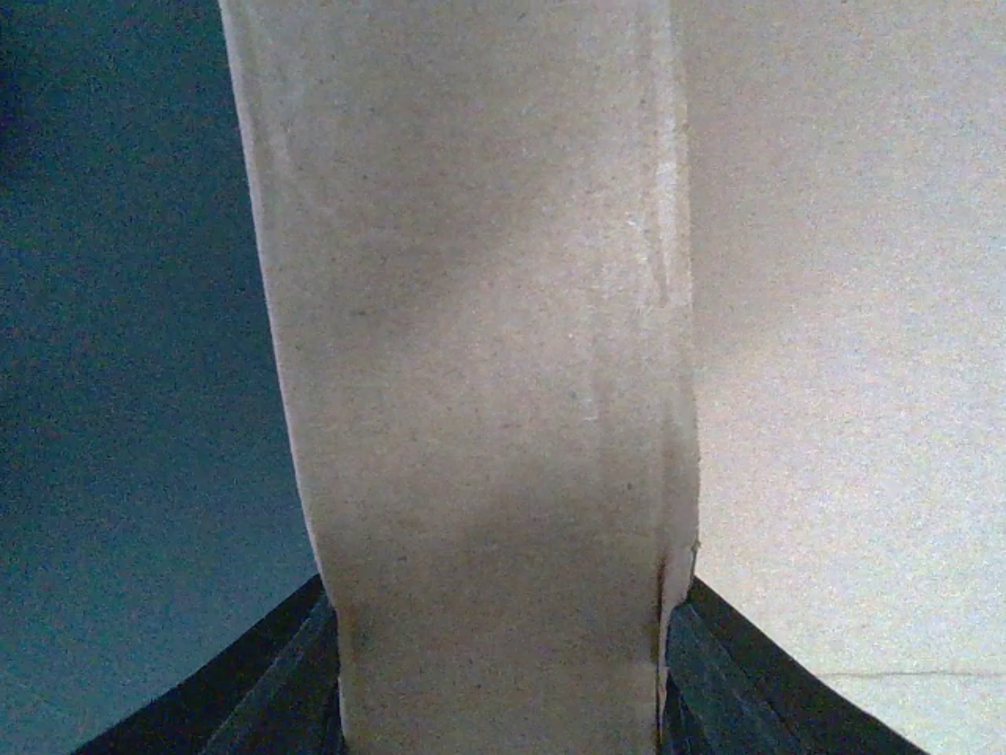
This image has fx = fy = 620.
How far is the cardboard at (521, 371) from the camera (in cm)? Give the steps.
True span ~ 4.7 cm
Opposite edges: (282, 382), (688, 365)
Span in pixels = sqrt((688 - 282)**2 + (382 - 365)**2) = 406 px
Depth = focal length * true span / span in pixels = 620 * 4.7 / 406 = 7.2 cm
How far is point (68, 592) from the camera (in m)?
0.197
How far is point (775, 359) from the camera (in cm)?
14.6
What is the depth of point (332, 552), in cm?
7.3
